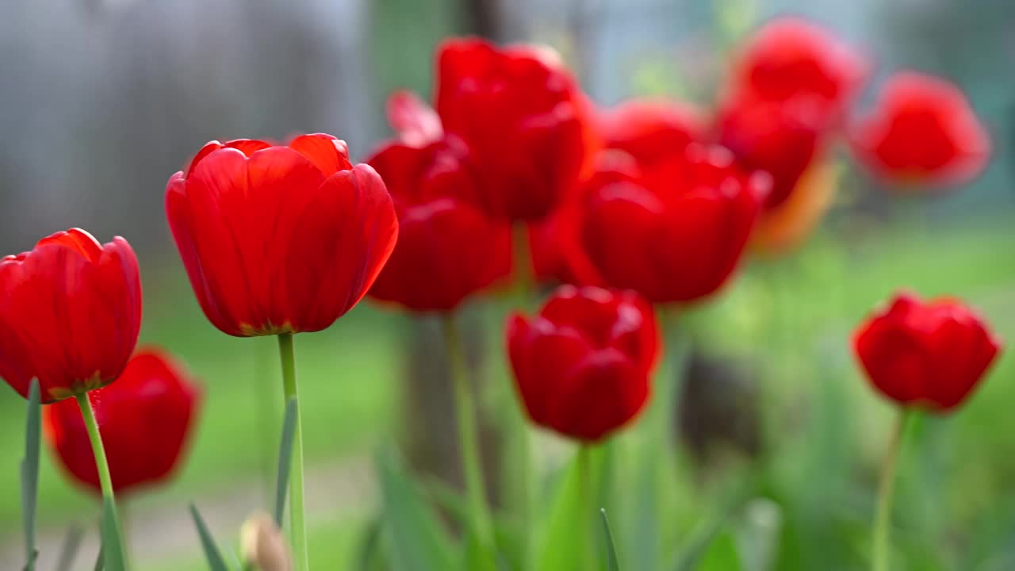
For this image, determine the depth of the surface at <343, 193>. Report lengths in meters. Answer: It's roughly 0.447m from the lens.
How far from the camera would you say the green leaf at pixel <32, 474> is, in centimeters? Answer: Roughly 45.0cm from the viewpoint.
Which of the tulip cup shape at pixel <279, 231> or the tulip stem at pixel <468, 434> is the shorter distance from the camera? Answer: The tulip cup shape is closer to the camera.
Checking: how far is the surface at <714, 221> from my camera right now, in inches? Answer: Around 23.7in.
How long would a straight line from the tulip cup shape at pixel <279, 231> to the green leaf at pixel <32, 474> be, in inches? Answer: About 3.8in, straight-line.
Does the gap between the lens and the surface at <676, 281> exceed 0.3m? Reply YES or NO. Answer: YES
